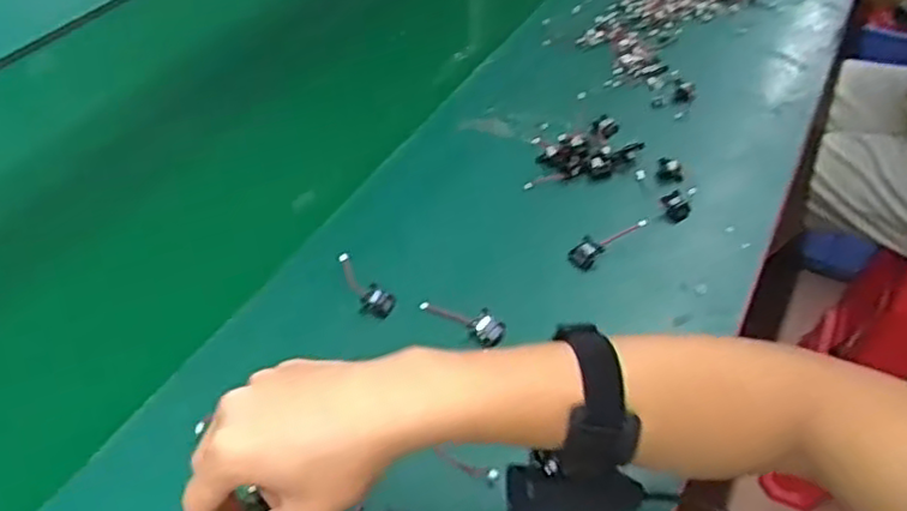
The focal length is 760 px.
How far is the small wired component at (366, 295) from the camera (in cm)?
59.9
